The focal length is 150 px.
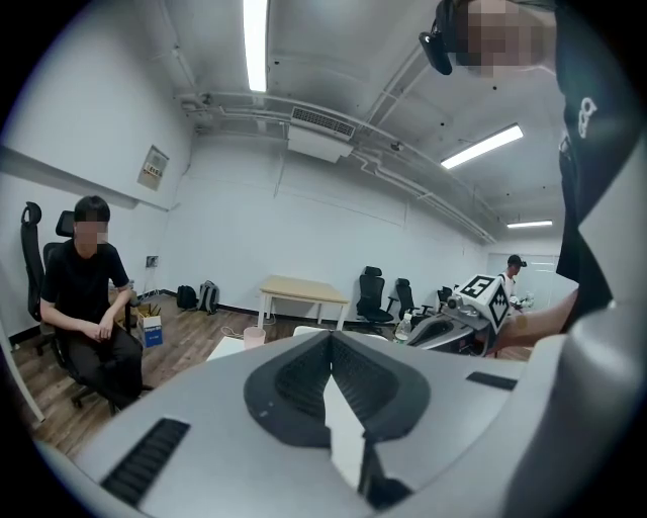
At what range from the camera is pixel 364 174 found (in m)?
2.84

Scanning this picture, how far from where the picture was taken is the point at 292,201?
2509 millimetres

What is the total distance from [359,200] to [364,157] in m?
0.82

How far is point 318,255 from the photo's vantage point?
2648mm

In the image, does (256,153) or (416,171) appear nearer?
(256,153)

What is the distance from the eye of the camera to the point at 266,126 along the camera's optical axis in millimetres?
2103

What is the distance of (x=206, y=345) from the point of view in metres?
1.29

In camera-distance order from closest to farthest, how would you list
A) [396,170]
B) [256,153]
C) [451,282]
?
[256,153], [396,170], [451,282]

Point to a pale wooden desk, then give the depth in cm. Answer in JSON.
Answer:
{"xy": [302, 292], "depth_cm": 169.1}

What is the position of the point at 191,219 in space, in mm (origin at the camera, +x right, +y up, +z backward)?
(-2291, 652, -2044)

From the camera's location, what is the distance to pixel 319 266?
265.6 cm

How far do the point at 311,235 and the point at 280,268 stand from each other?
2.558 feet

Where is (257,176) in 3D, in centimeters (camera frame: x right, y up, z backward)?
(-120.7, 140.2, -232.7)

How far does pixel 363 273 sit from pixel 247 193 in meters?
2.52

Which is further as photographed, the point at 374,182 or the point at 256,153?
the point at 374,182

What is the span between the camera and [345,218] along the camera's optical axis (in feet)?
9.03

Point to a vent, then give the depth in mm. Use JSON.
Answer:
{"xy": [320, 121], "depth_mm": 1680}

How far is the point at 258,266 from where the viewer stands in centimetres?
239.1

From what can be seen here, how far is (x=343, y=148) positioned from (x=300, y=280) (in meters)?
2.20
